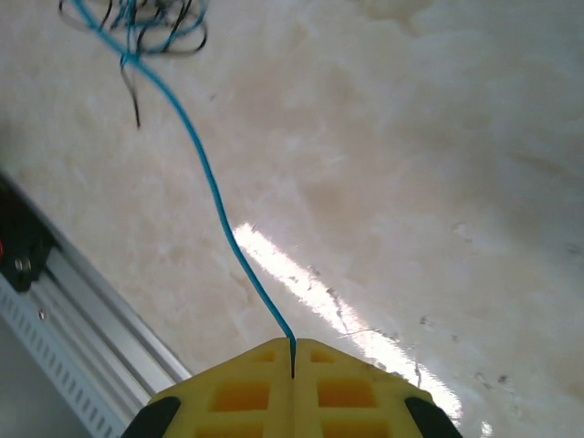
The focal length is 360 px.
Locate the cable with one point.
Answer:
(218, 204)

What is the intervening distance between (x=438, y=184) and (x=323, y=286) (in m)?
0.089

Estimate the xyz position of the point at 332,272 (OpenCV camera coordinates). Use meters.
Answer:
(0.024, 0.030, 0.217)

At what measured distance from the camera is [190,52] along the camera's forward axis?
0.818ft

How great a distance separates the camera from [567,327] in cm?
17.0

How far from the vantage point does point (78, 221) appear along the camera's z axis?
1.009ft

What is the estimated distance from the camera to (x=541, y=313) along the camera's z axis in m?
0.174

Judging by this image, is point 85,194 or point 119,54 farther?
point 85,194

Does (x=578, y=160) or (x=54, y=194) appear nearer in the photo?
(x=578, y=160)

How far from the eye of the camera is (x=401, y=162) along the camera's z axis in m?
0.197

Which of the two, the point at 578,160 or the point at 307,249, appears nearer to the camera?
the point at 578,160

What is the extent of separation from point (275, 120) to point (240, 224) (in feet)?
0.232

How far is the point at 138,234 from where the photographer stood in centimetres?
28.0

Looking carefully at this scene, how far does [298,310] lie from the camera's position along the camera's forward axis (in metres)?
0.228

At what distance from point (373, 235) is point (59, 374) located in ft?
1.059

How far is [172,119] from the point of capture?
10.19 inches

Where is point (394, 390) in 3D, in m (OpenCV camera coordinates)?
(0.019, 0.031, 0.066)

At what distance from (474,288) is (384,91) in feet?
0.381
